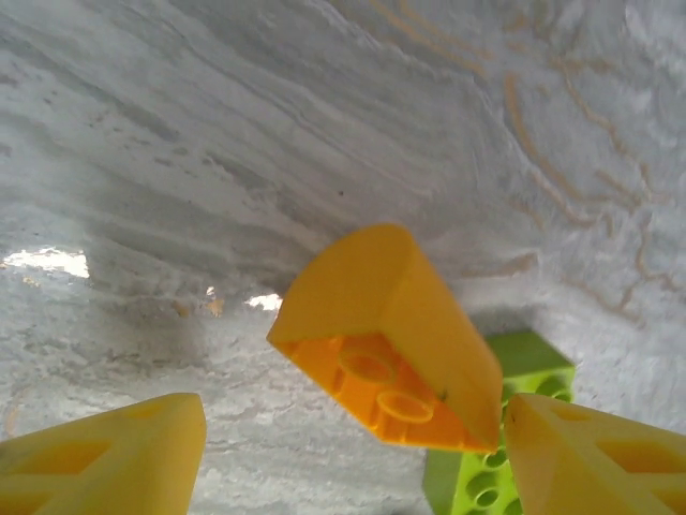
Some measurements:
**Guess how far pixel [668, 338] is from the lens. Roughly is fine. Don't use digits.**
fifteen centimetres

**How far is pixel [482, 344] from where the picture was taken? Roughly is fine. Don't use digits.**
ten centimetres

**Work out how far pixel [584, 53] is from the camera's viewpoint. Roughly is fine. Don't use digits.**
ten centimetres

